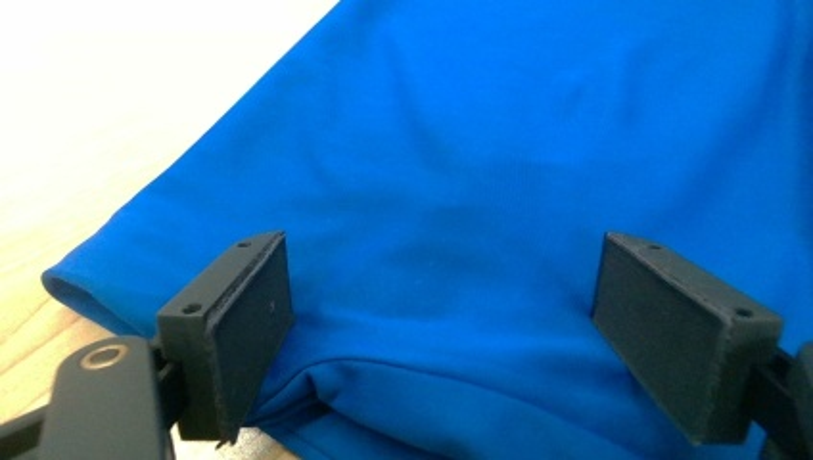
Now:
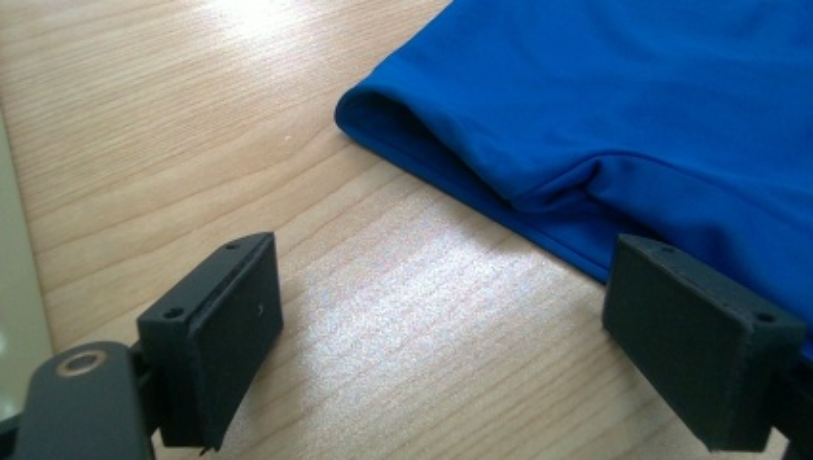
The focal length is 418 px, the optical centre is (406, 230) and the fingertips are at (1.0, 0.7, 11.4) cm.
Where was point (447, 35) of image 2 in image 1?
[219, 153]
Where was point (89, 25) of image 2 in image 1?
out of view
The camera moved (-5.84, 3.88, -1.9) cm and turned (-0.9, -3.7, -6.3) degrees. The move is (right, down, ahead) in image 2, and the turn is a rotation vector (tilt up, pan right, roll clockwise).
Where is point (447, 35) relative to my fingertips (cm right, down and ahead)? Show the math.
Same point in image 1: (219, 153)
Lens distortion: small
Corrected for the turn = (219, 153) rotated by (0.9, 3.7, 6.3) degrees = (260, 130)
Parallax in x = 260 − 447 = -187 px
Pixels from centre = 260 − 406 = -146 px
Depth = (focal length × move right − pixels from centre × move ahead) / parallax = (418 × (-5.84) − (-146) × (-1.9)) / (-187) = (-2441.12 − 277.4) / (-187) = -2718.52 / (-187) = 14.5 cm
Right of the camera = (x − centre x) × depth / focal length = (447 − 406) × 14.5 / 418 = 1.4 cm
Down from the camera = (y − centre y) × depth / focal length = (35 − 230) × 14.5 / 418 = -6.8 cm
From the fingertips = (right, down, depth) − fingertips = (1.4, -6.8, 14.5) − (1.0, 0.7, 11.4) = (0.4, -7.5, 3.1) cm
Between the fingers? no
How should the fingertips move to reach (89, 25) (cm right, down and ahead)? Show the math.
Same point in image 1: out of view, so can't triangulate
Estimated depth ≈ 15.8 cm
Right of the camera = (x − centre x) × depth / focal length = (89 − 406) × 15.8 / 418 = -12.0 cm
Down from the camera = (y − centre y) × depth / focal length = (25 − 230) × 15.8 / 418 = -7.7 cm
From the fingertips = (right, down, depth) − fingertips = (-12.0, -7.7, 15.8) − (1.0, 0.7, 11.4) = (-13.0, -8.4, 4.4) cm
Between the fingers? no
